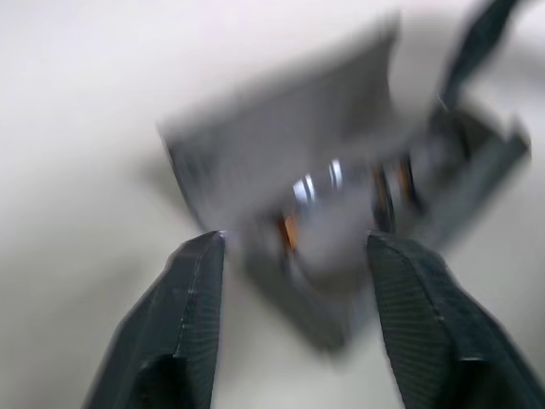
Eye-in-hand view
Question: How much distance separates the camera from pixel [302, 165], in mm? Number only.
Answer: 198

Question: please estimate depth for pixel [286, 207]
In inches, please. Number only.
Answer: 7.1

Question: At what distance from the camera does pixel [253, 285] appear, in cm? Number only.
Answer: 16.1

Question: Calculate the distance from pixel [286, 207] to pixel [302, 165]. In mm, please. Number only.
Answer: 29

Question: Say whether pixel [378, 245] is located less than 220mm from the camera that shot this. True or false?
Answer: True.

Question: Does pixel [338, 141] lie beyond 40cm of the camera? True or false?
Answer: False.

